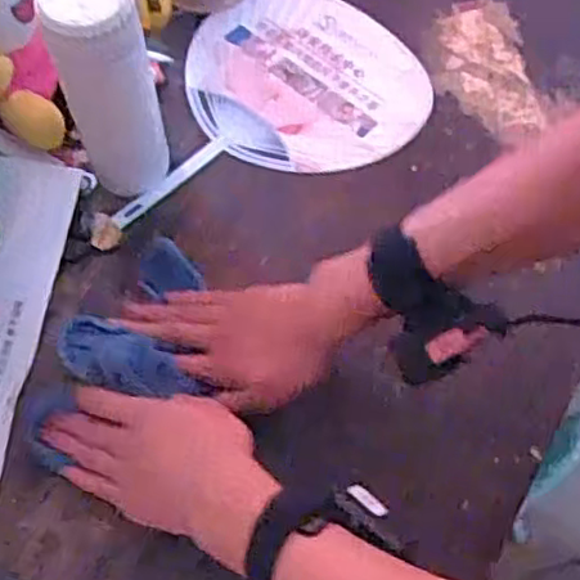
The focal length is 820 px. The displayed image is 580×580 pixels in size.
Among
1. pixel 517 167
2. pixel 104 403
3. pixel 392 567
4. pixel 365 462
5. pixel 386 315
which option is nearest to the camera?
pixel 392 567

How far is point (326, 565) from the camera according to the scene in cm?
39.5

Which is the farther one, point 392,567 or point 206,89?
point 206,89

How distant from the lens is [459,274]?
18.81 inches

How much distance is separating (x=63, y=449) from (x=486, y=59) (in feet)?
1.596

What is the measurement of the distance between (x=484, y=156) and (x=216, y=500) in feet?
1.275

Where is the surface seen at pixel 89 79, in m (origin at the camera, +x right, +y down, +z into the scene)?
(-0.143, -0.151, 0.592)

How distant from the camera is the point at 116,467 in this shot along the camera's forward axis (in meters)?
0.546

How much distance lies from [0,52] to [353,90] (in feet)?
0.955

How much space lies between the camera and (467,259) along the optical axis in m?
0.468

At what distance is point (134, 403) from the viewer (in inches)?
21.81

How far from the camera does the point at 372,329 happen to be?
50.5cm

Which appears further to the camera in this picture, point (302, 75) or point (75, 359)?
point (302, 75)

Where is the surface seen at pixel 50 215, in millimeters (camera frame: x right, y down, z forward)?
(-189, -59, 659)

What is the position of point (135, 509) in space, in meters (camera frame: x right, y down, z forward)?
(-0.097, 0.138, 0.525)

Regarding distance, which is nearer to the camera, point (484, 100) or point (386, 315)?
point (386, 315)

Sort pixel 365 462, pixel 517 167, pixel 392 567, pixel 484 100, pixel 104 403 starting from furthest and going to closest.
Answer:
pixel 484 100
pixel 365 462
pixel 104 403
pixel 517 167
pixel 392 567

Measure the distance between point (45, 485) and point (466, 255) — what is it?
1.085ft

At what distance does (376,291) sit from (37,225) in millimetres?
299

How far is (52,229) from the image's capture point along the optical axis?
2.158ft

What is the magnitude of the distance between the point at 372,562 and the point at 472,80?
0.473 m

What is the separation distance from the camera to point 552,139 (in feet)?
1.412

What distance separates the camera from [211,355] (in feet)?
1.923
